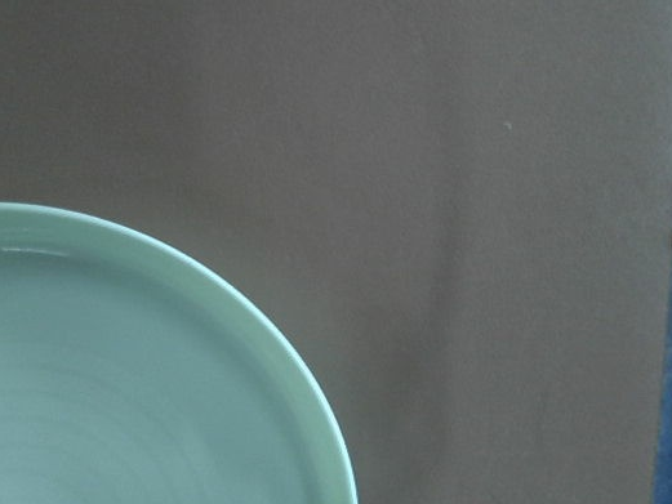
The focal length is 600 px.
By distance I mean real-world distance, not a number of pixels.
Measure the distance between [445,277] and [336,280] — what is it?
0.029 metres

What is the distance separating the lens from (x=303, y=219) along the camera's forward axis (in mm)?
161

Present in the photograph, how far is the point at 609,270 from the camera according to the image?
0.536ft

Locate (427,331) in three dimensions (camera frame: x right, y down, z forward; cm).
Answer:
(2.5, 2.1, 16.2)

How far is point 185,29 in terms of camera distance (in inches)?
6.25

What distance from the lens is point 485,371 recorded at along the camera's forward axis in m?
0.163

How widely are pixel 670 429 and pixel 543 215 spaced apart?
0.067 metres

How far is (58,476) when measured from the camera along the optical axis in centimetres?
15.5

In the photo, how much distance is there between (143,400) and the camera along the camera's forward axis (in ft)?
0.512

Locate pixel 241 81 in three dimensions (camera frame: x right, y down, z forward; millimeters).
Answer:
(-25, -46, 160)

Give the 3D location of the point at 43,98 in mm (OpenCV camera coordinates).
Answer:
(-79, -42, 158)

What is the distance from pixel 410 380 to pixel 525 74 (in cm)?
8.8

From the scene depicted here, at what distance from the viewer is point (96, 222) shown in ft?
0.502

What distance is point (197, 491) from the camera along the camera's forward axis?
15.7 cm

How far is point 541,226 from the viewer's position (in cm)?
16.3

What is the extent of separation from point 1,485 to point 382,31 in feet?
0.516

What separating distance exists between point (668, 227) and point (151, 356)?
0.142m

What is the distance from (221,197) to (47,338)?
0.193 ft
